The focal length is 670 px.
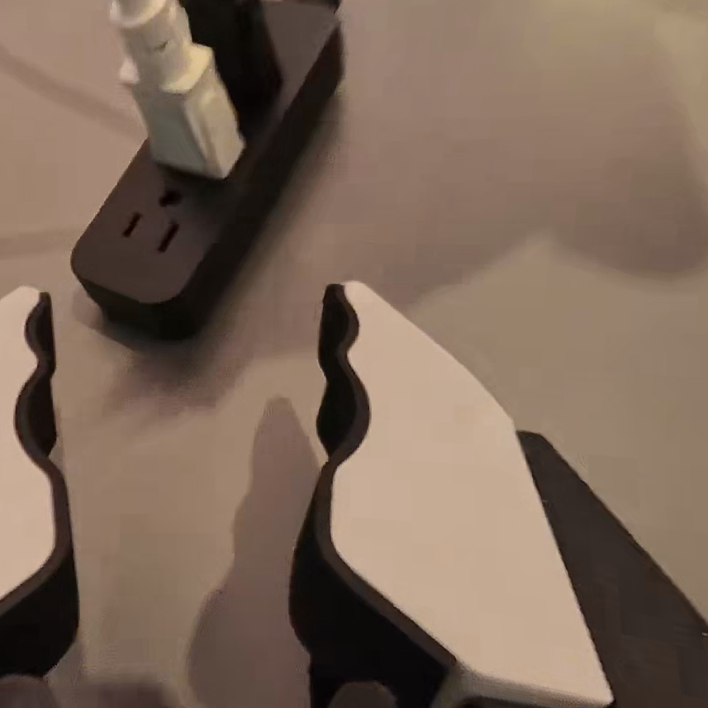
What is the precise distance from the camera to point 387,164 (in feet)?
0.745

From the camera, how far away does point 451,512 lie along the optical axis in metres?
0.084

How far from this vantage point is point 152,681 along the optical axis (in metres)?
0.161

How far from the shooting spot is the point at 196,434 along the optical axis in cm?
18.5

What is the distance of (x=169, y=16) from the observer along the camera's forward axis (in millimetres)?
143

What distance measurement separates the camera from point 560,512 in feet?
0.287

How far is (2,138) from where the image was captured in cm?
21.3

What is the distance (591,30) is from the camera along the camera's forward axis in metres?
0.257
